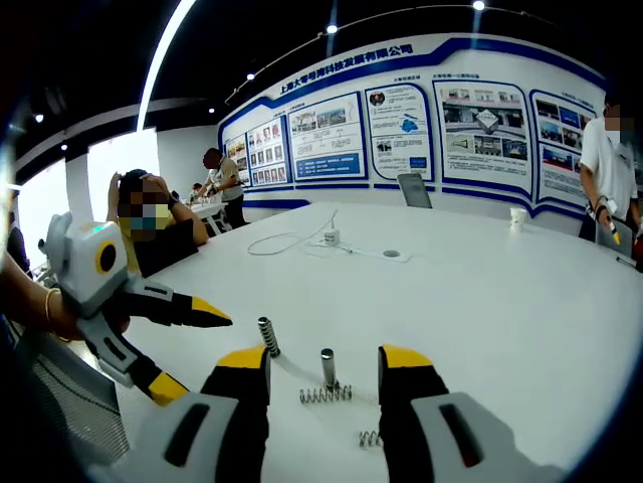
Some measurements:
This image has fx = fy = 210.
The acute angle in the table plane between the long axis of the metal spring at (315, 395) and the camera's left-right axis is 0°.
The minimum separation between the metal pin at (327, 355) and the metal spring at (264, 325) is 7.4 centimetres.
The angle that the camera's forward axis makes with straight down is 71°.
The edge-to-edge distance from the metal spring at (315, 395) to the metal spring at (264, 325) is 6.1 centimetres.
